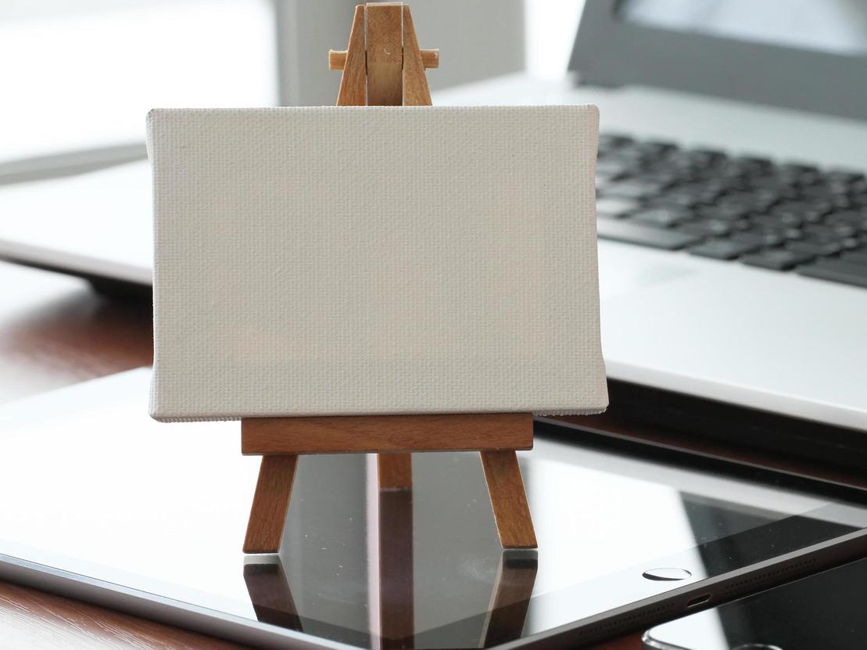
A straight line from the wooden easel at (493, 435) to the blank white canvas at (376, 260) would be 4.5 centimetres long.
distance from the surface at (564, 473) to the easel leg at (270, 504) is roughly 8.4 centimetres
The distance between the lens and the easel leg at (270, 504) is 49.7 centimetres.
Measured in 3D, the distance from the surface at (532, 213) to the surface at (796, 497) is 9.9 centimetres.
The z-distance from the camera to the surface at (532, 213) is 48.8 centimetres.
